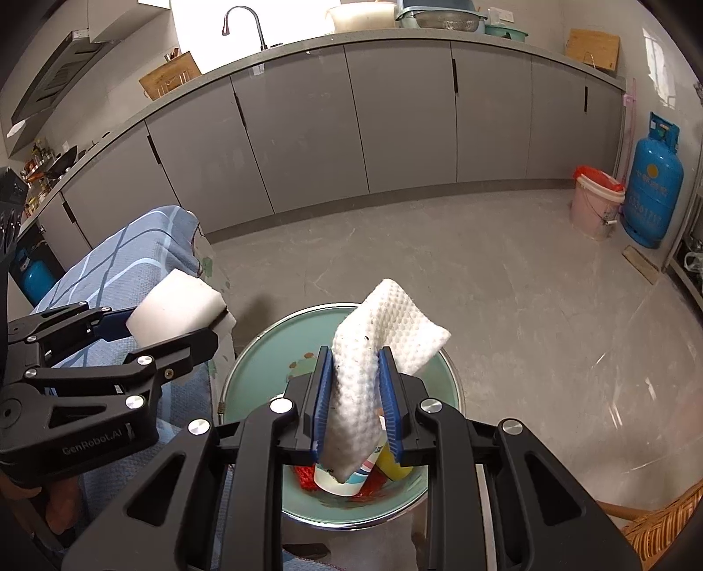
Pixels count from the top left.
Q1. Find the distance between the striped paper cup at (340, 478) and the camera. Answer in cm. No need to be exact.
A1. 9 centimeters

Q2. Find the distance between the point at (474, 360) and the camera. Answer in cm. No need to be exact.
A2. 62 centimeters

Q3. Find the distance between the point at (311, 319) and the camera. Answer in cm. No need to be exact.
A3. 29 centimeters

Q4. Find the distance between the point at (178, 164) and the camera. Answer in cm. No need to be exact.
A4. 89 centimeters

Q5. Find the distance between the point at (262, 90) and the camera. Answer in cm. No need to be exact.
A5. 75 centimeters

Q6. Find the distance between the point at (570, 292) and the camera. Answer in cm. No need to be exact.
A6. 69 centimeters

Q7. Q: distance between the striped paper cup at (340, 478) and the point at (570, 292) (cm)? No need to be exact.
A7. 94 centimeters

